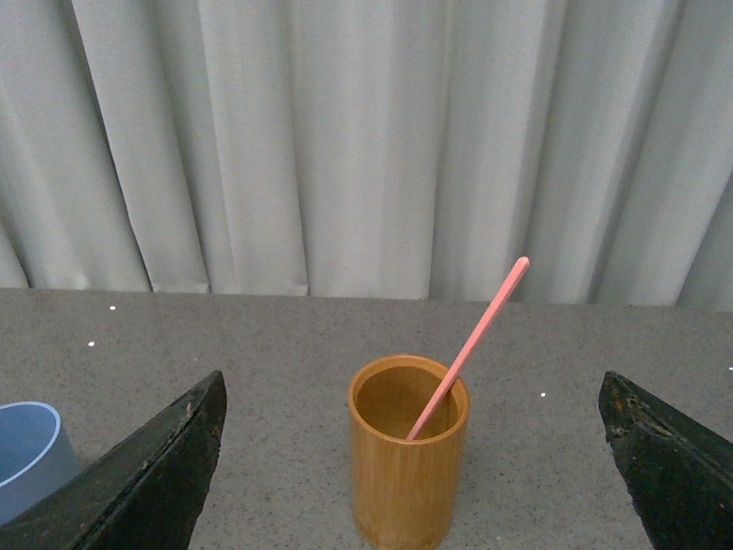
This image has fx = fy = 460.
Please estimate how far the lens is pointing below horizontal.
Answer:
30 deg
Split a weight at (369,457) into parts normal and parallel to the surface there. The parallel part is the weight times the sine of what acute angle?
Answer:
89 deg
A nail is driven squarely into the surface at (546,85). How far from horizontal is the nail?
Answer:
2 deg
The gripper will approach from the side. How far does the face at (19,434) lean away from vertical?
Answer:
7 deg
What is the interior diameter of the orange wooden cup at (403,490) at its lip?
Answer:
73 mm
